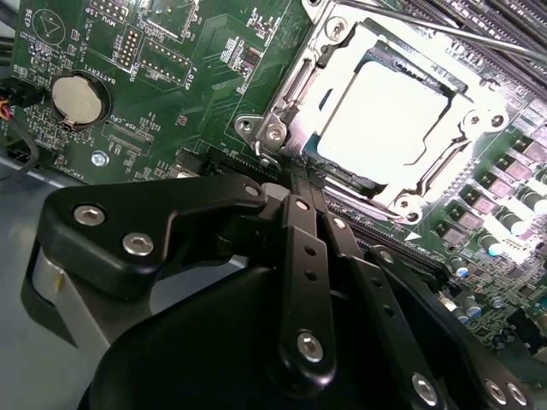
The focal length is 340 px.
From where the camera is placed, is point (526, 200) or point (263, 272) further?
point (526, 200)

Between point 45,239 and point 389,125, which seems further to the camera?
point 389,125

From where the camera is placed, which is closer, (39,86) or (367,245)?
(39,86)

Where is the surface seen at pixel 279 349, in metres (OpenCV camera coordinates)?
(0.001, 0.026, 0.060)

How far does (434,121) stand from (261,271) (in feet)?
0.331

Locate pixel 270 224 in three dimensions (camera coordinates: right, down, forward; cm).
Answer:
(-0.1, 0.7, 10.9)

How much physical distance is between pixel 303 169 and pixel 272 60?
0.154 feet

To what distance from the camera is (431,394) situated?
0.063 metres

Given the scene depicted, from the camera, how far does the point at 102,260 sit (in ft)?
0.217

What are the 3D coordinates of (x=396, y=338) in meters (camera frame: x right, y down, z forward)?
(0.027, 0.029, 0.073)

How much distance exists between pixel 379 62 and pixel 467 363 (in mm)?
105

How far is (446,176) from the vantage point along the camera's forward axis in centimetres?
15.7

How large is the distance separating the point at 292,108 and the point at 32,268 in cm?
10.4

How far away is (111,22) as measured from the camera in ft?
0.425

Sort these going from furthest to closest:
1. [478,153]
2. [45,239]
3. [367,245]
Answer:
[367,245] > [478,153] > [45,239]

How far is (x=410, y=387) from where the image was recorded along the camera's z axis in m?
0.062

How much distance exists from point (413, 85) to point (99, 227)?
4.76 inches

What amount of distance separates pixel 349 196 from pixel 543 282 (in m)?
0.130

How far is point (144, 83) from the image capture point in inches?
5.53

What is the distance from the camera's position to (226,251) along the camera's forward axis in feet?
0.356

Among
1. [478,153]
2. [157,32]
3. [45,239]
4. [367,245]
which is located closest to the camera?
[45,239]

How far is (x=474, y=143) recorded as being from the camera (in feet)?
0.490

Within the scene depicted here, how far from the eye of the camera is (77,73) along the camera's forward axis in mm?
136
